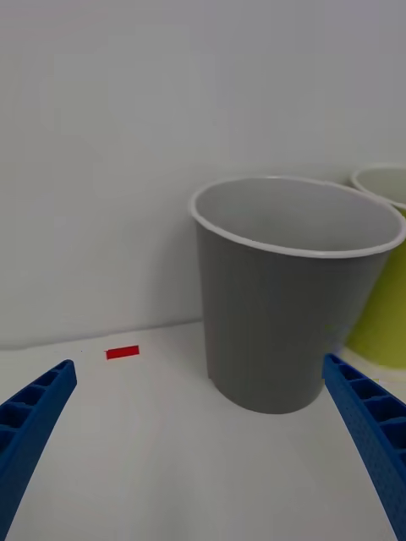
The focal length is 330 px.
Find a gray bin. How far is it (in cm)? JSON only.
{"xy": [282, 313], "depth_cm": 29.7}
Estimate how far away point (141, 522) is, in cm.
29.5
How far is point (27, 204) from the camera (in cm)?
38.1
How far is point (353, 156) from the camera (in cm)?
46.0
